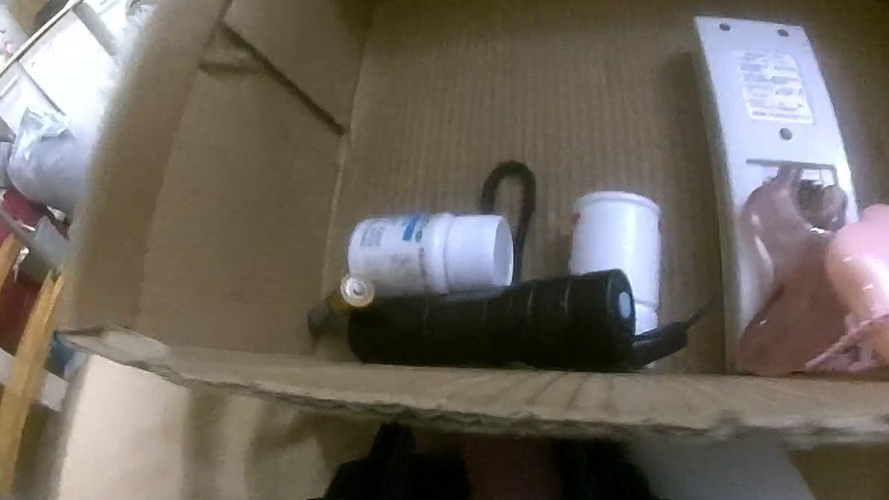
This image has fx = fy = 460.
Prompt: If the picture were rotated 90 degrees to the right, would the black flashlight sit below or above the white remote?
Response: Above

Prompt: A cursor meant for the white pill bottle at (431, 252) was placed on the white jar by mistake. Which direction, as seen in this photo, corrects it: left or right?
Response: Left

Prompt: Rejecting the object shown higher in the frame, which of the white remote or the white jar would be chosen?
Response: The white jar

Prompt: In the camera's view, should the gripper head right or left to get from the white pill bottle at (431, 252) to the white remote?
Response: Right

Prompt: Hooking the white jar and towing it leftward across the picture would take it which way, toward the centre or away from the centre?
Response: Toward the centre

